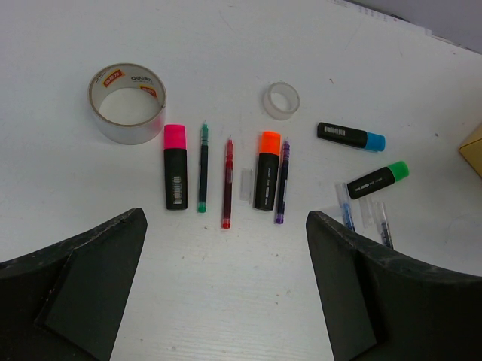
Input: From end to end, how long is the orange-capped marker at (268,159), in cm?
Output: 10.4 centimeters
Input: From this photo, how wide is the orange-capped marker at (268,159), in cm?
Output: 2.5 centimeters
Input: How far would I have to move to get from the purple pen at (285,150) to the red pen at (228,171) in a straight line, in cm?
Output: 8.7 centimeters
